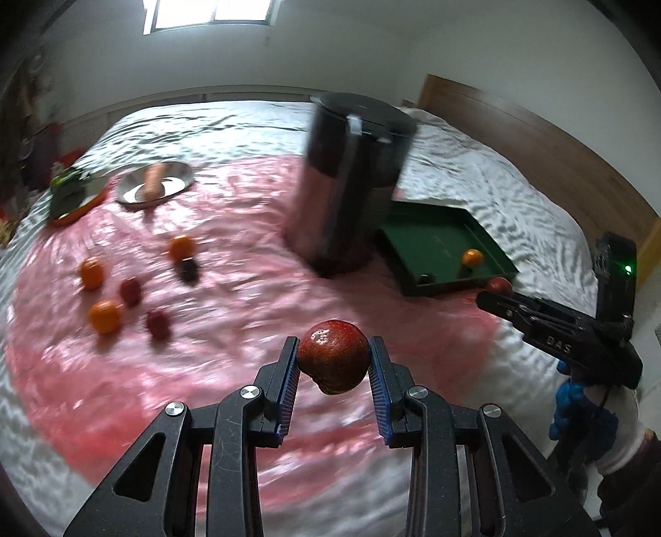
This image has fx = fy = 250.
- Camera-to-spot at <447, 146> range?
[a] 26 cm
[b] 102 cm
[c] 52 cm
- b
- Which sits further from the lens, the spot at <221, 346> or the spot at <195, 251>?
[a] the spot at <221, 346>
[b] the spot at <195, 251>
- b
- Compare the depth of the spot at <376, 145> and the spot at <206, 252>; which is closer to the camera?
[a] the spot at <206, 252>
[b] the spot at <376, 145>
- b
- Give the depth of the spot at <469, 385> relative to the camera.
[a] 24 cm
[b] 115 cm
[c] 53 cm
- a
- How far into the scene is the spot at <205, 283>, counting from the camera?
[a] 62 cm
[b] 29 cm
- b
- what is distance between the spot at <221, 346> and the spot at <195, 251>
[a] 10 cm
[b] 15 cm
- b
